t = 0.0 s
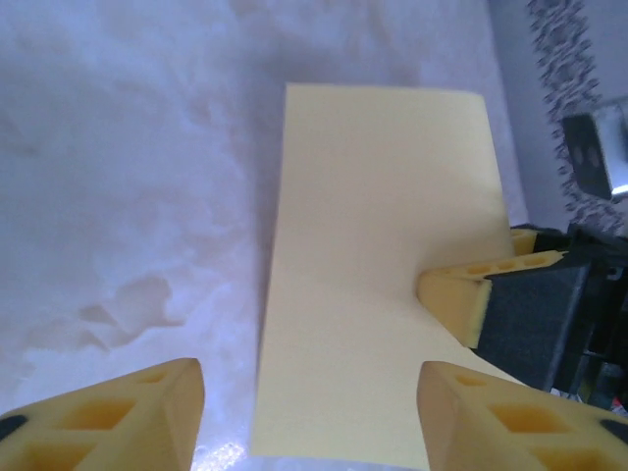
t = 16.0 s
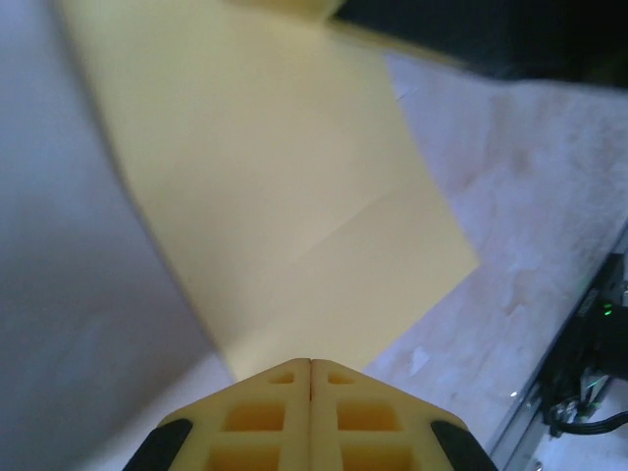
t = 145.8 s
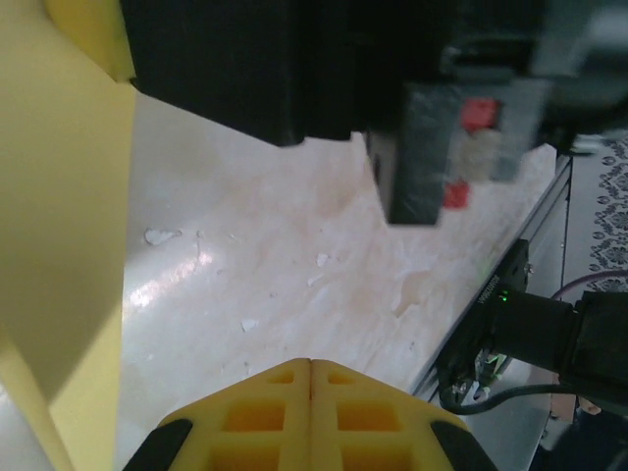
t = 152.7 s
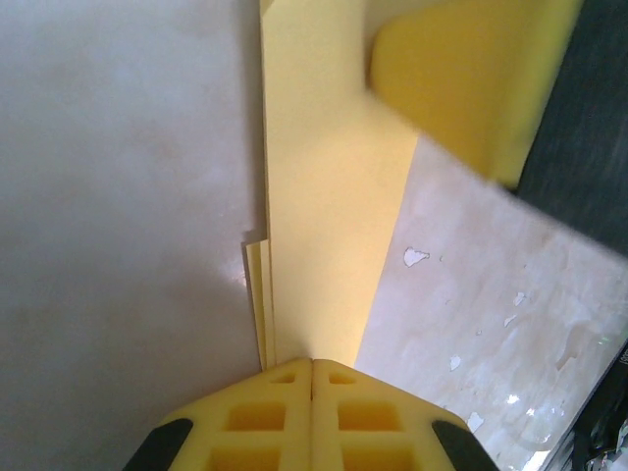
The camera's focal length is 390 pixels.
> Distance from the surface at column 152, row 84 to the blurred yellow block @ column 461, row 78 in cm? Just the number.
5.1
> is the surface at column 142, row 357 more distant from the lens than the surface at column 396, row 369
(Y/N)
N.
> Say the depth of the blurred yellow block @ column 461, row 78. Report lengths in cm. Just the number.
6.5
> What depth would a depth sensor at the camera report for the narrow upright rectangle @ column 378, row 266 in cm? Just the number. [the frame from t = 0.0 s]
19.7
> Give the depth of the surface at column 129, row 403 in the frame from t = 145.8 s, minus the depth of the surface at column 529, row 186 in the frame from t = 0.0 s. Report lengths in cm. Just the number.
-52.0
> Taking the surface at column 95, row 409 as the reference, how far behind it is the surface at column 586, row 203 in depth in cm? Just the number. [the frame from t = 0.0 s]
52.2
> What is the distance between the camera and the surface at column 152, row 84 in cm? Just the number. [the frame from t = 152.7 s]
6.0
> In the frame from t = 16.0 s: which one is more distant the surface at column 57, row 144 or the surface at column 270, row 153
surface at column 270, row 153
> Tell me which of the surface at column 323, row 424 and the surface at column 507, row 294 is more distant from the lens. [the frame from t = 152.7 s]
surface at column 507, row 294
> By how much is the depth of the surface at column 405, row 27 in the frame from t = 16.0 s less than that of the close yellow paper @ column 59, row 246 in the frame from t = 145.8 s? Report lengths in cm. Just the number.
3.2
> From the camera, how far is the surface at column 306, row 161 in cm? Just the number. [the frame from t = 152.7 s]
8.1
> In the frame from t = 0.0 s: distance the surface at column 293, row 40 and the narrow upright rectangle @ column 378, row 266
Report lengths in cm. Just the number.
17.5
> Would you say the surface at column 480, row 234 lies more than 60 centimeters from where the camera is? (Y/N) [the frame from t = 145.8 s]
N.
